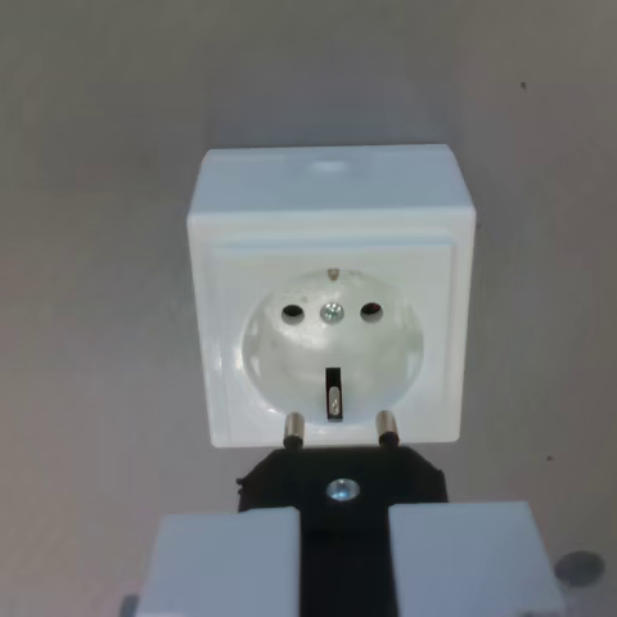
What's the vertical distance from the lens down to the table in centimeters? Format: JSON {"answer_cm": 20.1}
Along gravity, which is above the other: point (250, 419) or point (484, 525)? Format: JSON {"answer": "point (484, 525)"}
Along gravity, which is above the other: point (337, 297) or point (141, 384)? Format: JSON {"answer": "point (337, 297)"}
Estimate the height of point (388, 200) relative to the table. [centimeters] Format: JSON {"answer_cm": 4.3}
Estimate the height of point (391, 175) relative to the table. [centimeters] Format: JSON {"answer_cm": 2.7}
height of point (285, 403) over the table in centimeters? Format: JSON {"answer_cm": 4.9}
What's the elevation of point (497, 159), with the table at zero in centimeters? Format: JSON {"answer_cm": 0.0}
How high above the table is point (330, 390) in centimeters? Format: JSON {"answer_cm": 4.2}
